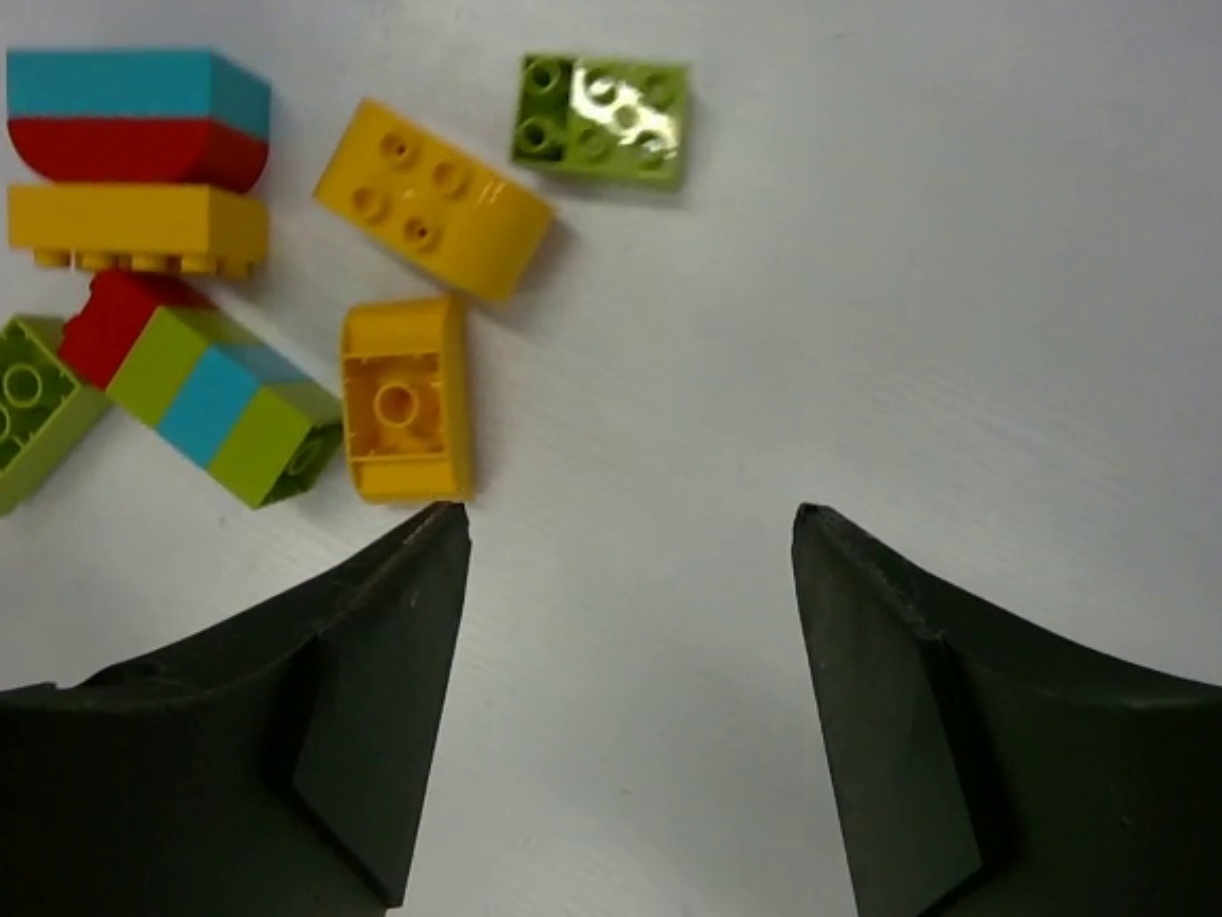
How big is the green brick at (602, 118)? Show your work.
Physical size ≈ 4.8 cm
Edge pixels: (518, 110), (686, 126)
Apparent size = √((686 − 518)² + (126 − 110)²) = 169 px
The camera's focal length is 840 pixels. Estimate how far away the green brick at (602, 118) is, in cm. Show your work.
Depth = focal length × physical size / apparent size = 840 × 4.8 / 169 = 23.9 cm
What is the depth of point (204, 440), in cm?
23.7
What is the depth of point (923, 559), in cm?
24.6
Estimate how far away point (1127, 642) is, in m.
0.241
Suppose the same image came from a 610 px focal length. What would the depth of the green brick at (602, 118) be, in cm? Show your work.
Depth = focal length × physical size / apparent size = 610 × 4.8 / 169 = 17.3 cm
